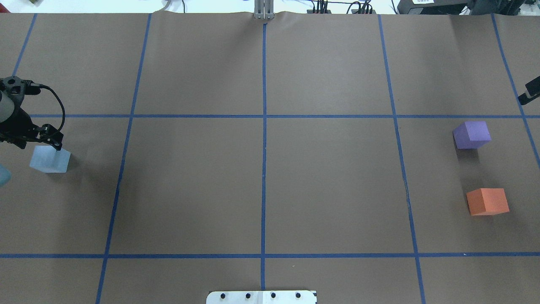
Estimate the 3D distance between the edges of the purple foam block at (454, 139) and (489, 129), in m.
0.09
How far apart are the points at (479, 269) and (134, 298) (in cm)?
86.8
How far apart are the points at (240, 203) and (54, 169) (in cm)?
51.3
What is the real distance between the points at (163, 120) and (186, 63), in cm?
21.5
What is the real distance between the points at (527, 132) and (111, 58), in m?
1.33
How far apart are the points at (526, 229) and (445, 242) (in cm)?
22.8
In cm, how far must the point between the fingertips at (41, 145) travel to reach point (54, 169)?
7.1
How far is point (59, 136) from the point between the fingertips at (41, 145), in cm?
8.9
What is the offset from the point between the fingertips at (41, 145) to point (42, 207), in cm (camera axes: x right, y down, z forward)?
-0.1, 16.5, 0.6
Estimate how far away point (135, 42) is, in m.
0.99
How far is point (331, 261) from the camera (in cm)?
75.5
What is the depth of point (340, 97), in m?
0.93
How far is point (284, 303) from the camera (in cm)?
70.4
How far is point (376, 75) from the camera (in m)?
0.96
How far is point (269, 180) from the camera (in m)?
0.83
